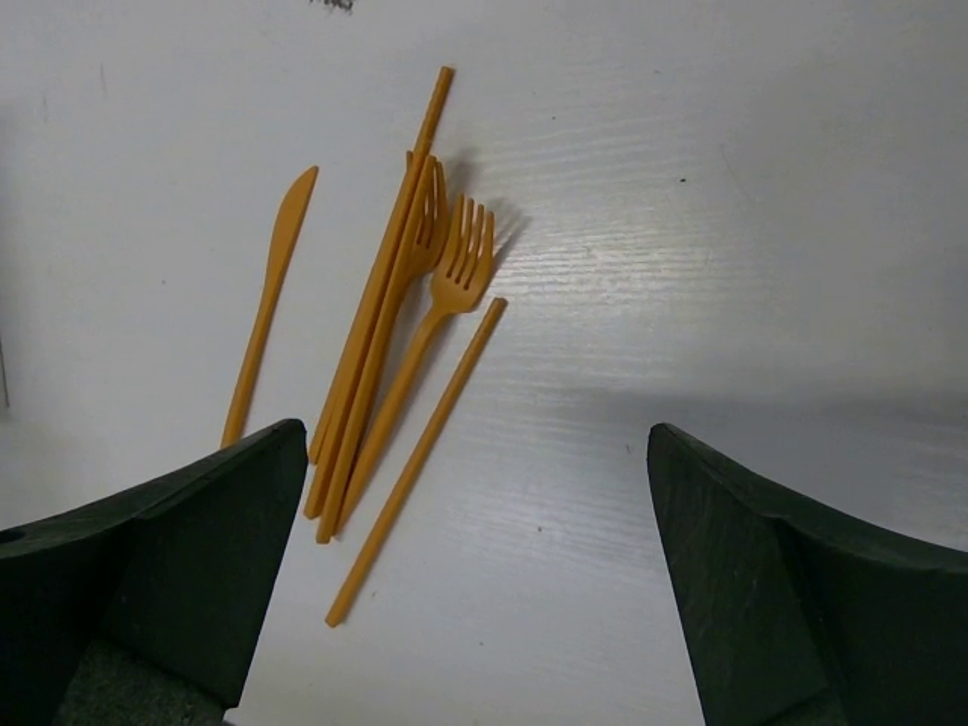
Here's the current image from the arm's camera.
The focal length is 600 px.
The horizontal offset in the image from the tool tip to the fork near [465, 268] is 0.8 cm to the left.
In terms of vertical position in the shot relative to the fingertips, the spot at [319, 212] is further up.
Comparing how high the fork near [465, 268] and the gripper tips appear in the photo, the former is higher.
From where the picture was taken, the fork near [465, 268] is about 23.6 cm away.
